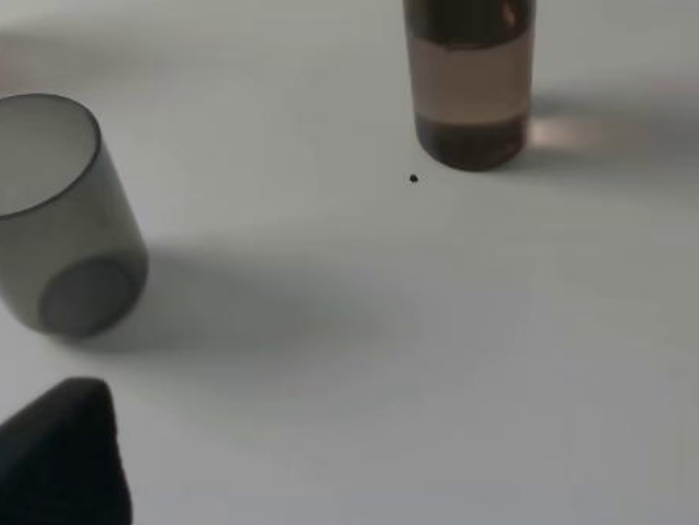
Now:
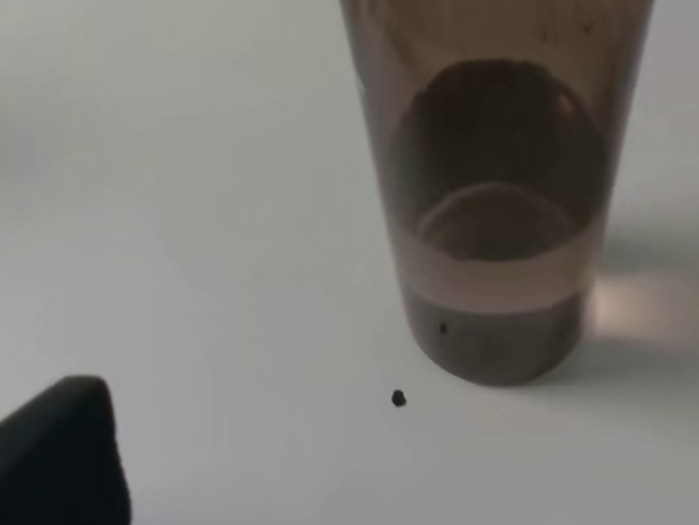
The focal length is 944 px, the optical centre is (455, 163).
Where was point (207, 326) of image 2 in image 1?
[288, 146]
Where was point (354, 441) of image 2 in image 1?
[386, 201]
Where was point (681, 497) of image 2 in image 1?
[588, 224]
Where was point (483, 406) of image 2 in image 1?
[466, 183]
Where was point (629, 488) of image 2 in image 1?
[557, 220]
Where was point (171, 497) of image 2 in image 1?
[274, 230]
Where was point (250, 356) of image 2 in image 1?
[317, 161]
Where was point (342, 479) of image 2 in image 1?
[380, 220]
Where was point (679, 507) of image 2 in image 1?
[587, 228]
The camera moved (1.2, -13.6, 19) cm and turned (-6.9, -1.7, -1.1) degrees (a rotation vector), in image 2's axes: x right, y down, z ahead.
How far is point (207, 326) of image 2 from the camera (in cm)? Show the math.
In image 1: (288, 146)
Lens distortion: small
With the camera's turn undone = (288, 146) rotated by (6.9, 1.7, 1.1) degrees = (317, 29)
Parallax in y = 29 − 326 = -297 px
Pixels from centre = 29 − 163 = -134 px
Depth = (focal length × move down − pixels from centre × move ahead) ÷ parallax = (944 × (-13.6) − (-134) × 19) ÷ (-297) = (-12838.4 − (-2546)) ÷ (-297) = -10292.4 ÷ (-297) = 34.7 cm
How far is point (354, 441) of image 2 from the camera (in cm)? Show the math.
In image 1: (386, 201)
Lens distortion: small
With the camera's turn undone = (386, 201) rotated by (6.9, 1.7, 1.1) degrees = (414, 86)
Parallax in y = 86 − 441 = -355 px
Pixels from centre = 86 − 163 = -77 px
Depth = (focal length × move down − pixels from centre × move ahead) ÷ parallax = (944 × (-13.6) − (-77) × 19) ÷ (-355) = (-12838.4 − (-1463)) ÷ (-355) = -11375.4 ÷ (-355) = 32.0 cm
